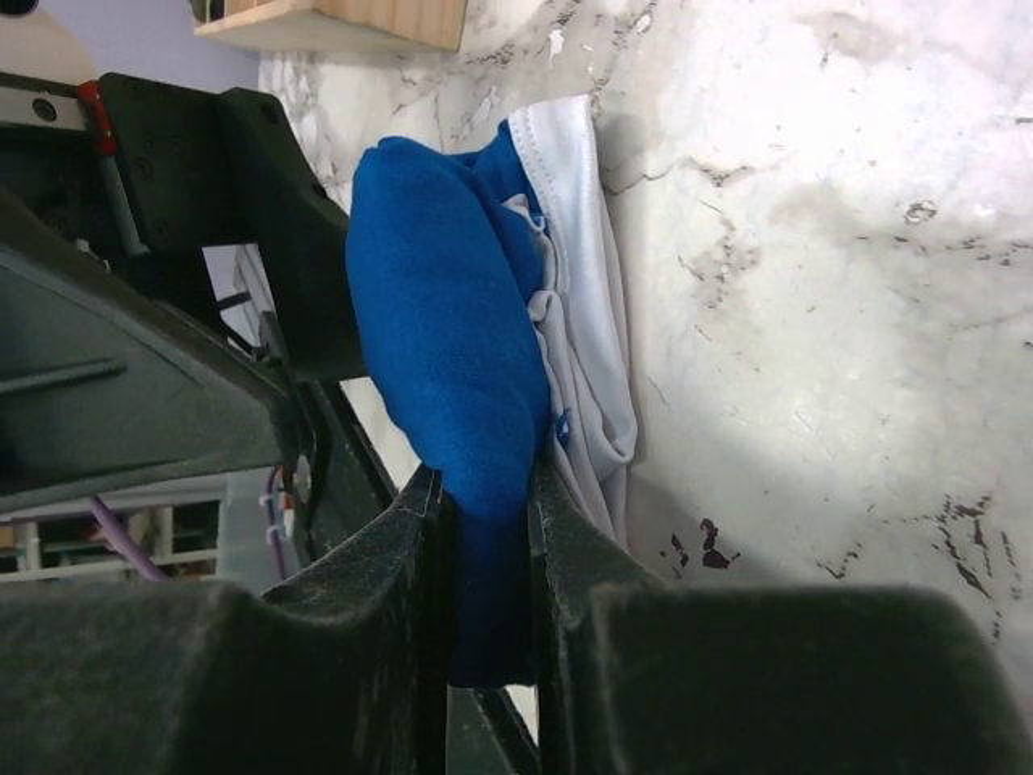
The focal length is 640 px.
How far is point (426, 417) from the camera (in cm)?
11.9
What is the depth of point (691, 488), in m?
0.13
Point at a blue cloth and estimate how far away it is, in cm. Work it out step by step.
Position in the image: (443, 262)
Edge pixels: (434, 151), (478, 686)
Size in the image = √((478 - 434)² + (686 - 151)²) = 537 px
Actual size ≈ 11.0 cm
Distance from the camera = focal length · actual size / size in the image = 640 · 11.0 / 537 = 13.1 cm
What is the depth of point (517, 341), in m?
0.13
